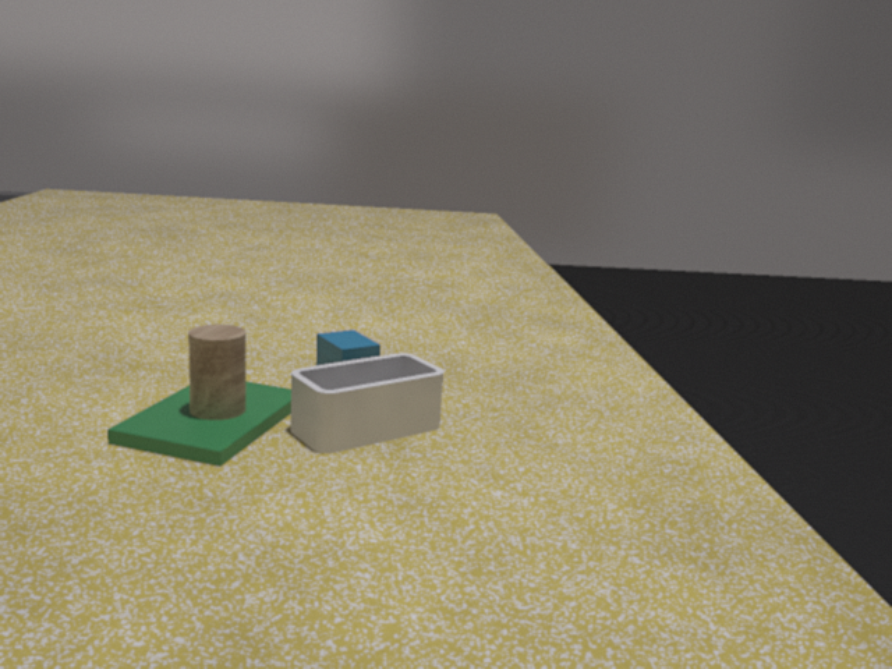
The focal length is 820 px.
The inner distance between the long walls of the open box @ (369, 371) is 3.6 cm.
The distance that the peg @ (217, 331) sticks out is 4.8 cm.
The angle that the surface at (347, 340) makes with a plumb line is 90 deg.
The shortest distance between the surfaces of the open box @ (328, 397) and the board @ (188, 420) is 1.0 cm.
